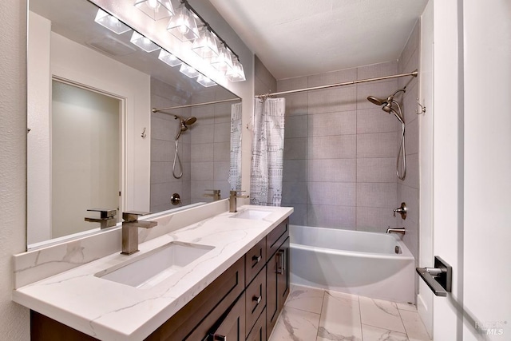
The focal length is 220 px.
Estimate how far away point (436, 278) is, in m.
0.559
